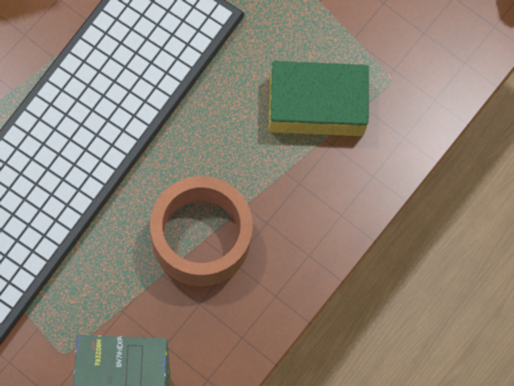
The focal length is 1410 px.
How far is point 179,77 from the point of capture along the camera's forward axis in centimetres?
143.7

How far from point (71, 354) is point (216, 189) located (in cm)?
21.3

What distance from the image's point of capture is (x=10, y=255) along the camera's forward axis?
1.38 meters

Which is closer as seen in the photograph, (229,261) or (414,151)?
(229,261)

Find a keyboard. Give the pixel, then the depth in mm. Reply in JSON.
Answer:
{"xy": [93, 129], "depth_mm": 1417}

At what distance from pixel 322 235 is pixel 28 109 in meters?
0.32

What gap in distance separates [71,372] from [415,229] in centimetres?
87.3

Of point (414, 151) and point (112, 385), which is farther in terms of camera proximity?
point (414, 151)

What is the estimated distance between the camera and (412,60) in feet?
4.83

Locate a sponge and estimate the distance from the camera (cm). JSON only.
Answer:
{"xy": [319, 98], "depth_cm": 141.4}

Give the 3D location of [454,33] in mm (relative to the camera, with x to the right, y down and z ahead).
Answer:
(209, -168, 1485)

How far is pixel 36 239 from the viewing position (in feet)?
4.53

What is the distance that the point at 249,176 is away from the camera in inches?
56.20

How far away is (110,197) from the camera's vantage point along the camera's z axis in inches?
55.70

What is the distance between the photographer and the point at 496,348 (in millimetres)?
2072

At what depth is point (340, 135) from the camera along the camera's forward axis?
1446 mm

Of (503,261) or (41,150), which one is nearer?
(41,150)

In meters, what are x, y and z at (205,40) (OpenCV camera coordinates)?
(-0.053, -0.157, 1.450)

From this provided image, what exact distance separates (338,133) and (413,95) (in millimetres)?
92
